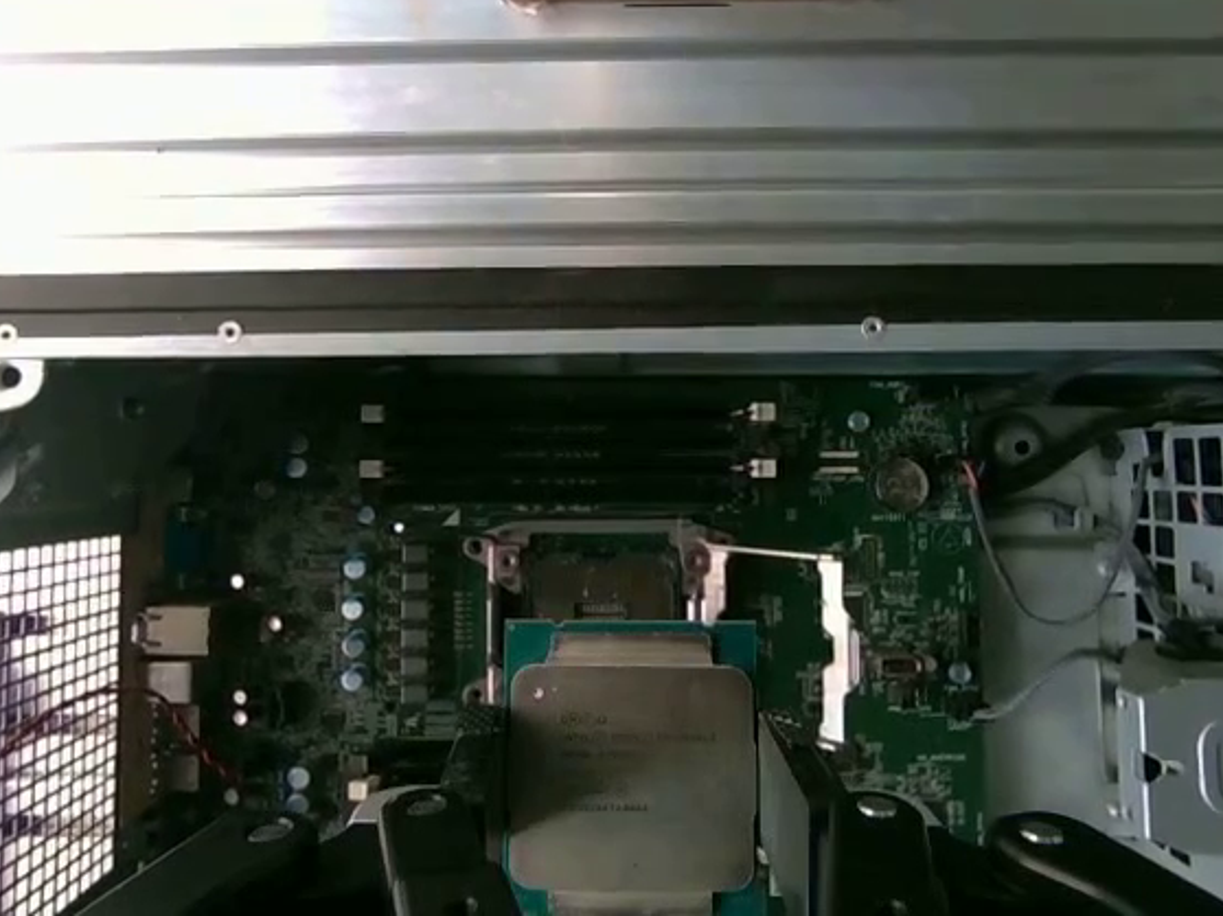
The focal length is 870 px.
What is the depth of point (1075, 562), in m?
0.340
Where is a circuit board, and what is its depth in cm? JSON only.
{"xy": [345, 505], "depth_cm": 33.2}
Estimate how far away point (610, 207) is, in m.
0.361
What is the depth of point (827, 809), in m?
0.111
